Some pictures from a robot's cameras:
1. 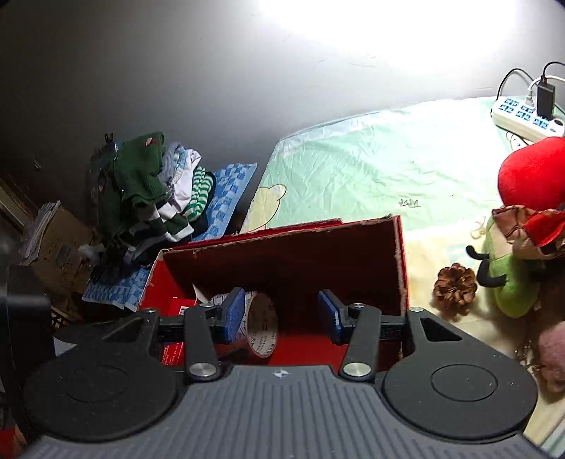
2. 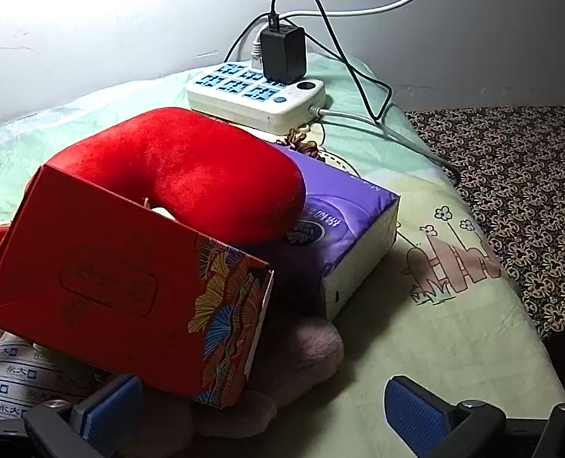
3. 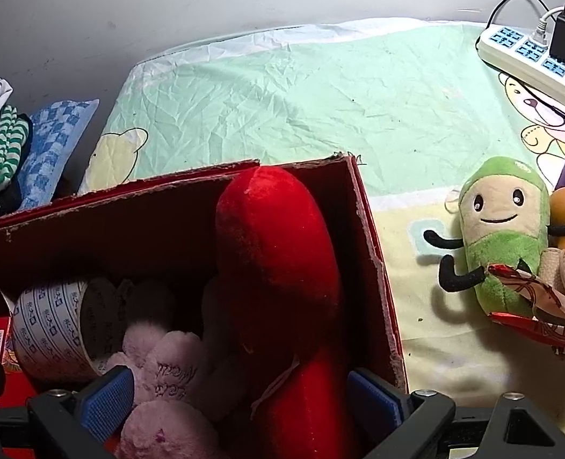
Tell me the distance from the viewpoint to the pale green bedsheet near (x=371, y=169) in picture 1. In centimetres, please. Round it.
43
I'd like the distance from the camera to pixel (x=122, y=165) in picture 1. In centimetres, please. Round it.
43
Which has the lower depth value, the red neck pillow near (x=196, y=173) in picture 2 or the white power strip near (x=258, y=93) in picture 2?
red neck pillow
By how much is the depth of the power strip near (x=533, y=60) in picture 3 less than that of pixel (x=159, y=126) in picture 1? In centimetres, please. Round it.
28
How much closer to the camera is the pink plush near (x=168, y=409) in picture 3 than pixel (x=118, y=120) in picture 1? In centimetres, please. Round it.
49
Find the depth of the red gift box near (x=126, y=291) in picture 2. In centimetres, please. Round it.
19
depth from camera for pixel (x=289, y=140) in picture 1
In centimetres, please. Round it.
62
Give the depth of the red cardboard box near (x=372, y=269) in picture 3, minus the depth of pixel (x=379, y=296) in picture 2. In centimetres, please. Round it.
-15
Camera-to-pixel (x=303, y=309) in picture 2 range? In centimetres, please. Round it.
29
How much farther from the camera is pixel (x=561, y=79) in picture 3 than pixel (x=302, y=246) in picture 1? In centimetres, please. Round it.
14
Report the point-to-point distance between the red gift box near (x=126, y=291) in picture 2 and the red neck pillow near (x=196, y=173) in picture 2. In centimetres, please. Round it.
9
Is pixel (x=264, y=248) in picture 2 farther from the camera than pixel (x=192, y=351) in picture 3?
Yes
